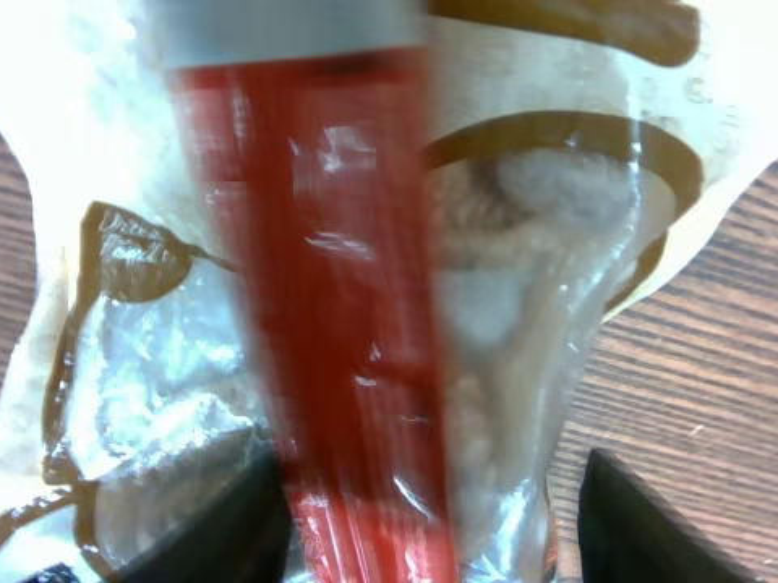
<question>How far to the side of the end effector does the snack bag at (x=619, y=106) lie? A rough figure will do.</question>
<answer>4 centimeters to the right, more or less.</answer>
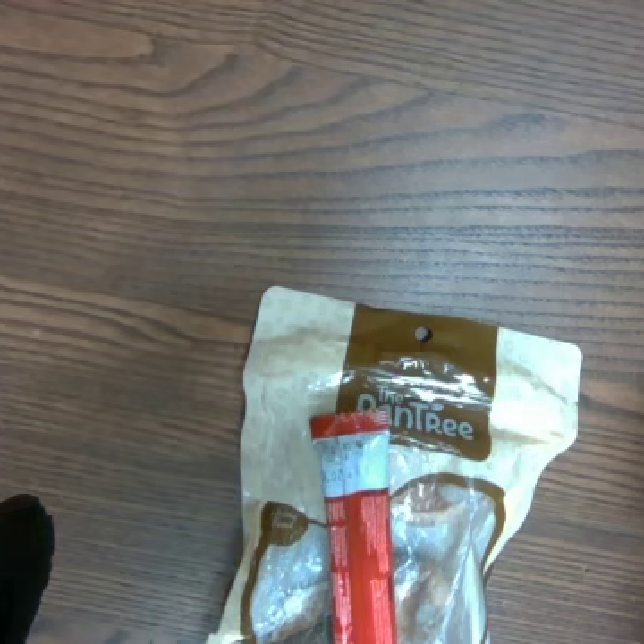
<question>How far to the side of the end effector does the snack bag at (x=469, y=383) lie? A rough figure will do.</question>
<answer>5 centimeters to the right, more or less.</answer>
